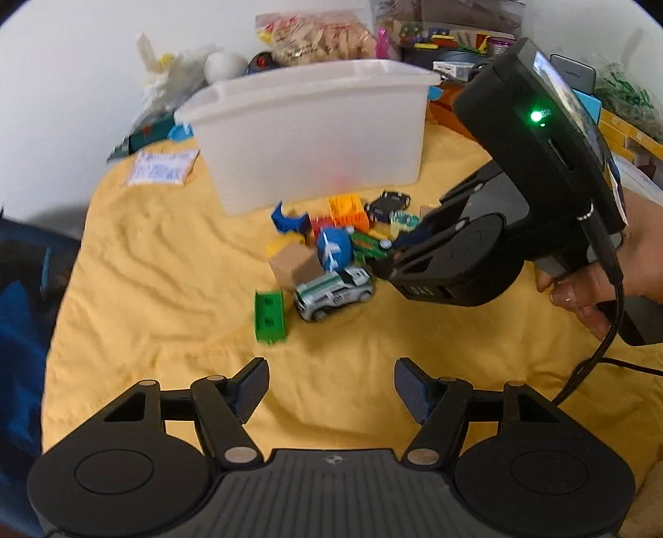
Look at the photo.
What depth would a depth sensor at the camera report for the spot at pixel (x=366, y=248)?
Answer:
253 millimeters
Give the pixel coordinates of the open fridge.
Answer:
not in this picture
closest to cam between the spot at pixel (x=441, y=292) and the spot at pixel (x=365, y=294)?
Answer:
the spot at pixel (x=441, y=292)
